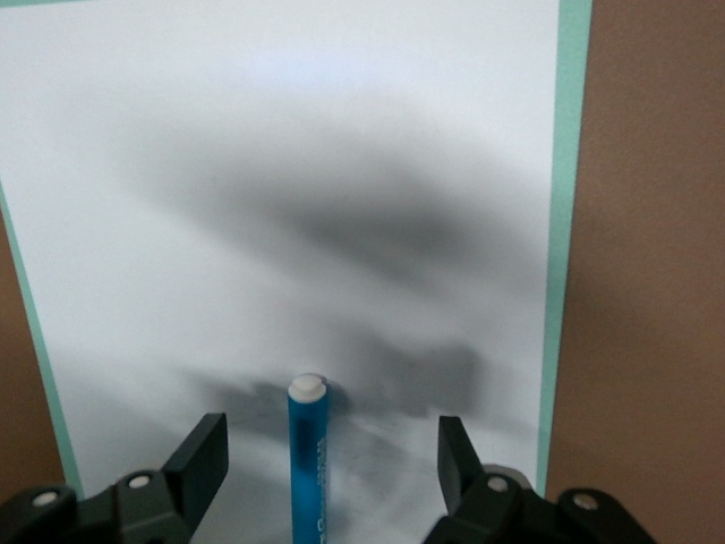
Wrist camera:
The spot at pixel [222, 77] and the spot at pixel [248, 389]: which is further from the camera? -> the spot at pixel [248, 389]
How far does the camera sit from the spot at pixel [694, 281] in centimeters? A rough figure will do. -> 17 cm
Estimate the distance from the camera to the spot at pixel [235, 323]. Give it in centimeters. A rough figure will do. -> 18 cm
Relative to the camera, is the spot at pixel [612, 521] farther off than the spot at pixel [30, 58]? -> no
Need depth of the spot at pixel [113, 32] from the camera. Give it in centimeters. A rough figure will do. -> 15 cm
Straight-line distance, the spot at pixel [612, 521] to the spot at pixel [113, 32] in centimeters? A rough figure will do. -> 21 cm
